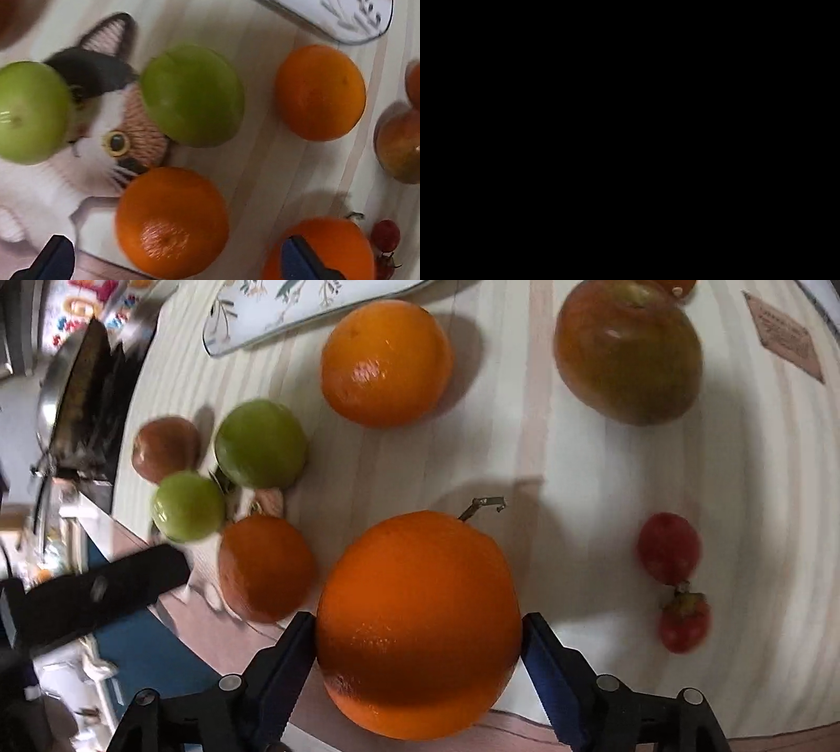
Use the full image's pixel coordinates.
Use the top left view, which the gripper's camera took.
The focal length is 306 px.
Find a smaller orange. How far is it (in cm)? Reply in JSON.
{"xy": [173, 222], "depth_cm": 15.9}
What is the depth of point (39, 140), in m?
0.14
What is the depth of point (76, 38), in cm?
18.5
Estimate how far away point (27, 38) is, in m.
0.18
